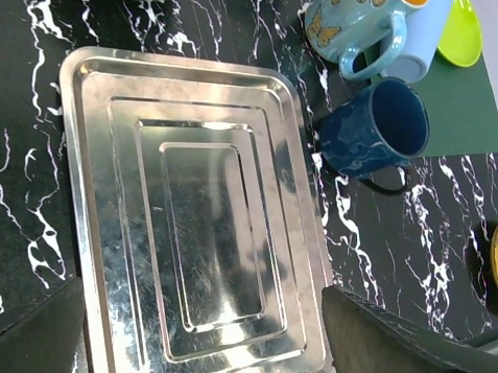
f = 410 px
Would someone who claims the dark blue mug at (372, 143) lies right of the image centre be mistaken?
No.
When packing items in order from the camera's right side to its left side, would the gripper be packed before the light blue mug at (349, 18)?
No.
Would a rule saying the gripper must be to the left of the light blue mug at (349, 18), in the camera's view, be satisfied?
Yes.
